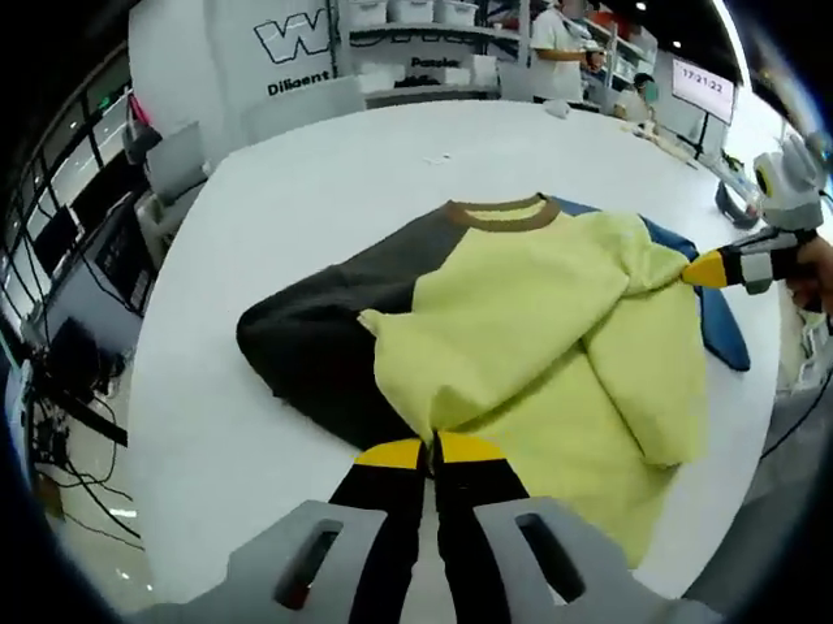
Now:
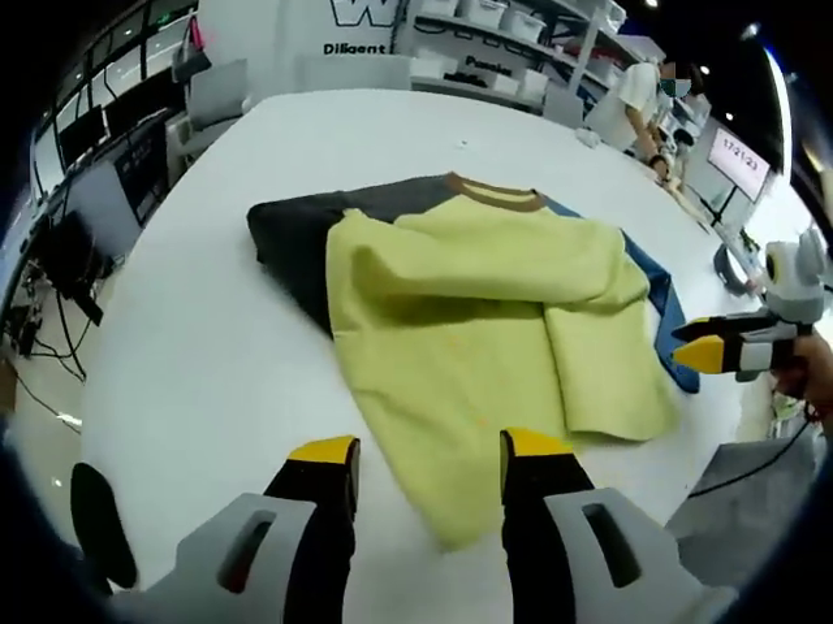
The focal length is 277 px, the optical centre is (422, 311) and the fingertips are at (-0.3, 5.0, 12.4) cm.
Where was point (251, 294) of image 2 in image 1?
[275, 430]
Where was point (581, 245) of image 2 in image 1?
[607, 245]
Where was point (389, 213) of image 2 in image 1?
[405, 283]
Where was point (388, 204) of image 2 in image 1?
[398, 271]
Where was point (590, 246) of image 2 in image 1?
[615, 243]
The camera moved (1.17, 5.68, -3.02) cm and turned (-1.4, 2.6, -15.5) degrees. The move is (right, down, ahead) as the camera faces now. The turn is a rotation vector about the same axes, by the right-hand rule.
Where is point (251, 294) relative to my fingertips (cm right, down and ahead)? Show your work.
Same point in image 1: (275, 430)
Lens distortion: too large to triangulate
Depth ≈ 17.9 cm
Right of the camera ≈ -12.8 cm
Down from the camera ≈ -1.3 cm
Offset = (right, down, depth) - fingertips = (-12.8, -1.3, 17.9) - (-0.3, 5.0, 12.4) = (-12.5, -6.3, 5.5) cm
Would the fingertips close on that exact spot? no
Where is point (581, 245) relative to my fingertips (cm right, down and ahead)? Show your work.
Same point in image 1: (607, 245)
Lens distortion: too large to triangulate
Depth ≈ 25.3 cm
Right of the camera ≈ 16.8 cm
Down from the camera ≈ -7.1 cm
Offset = (right, down, depth) - fingertips = (16.8, -7.1, 25.3) - (-0.3, 5.0, 12.4) = (17.1, -12.1, 12.9) cm
Would the fingertips close on that exact spot? no
